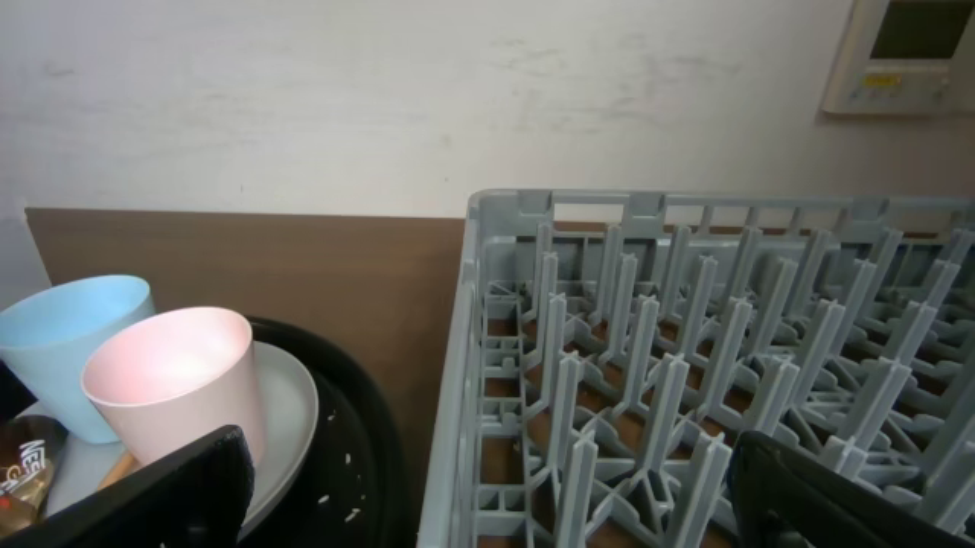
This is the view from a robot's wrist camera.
Left/right direction to push the pale plate at (290, 395) to the small light-blue cup at (58, 324): left.
Horizontally, the gripper falls on this side of the pink cup at (168, 375) in the photo: right
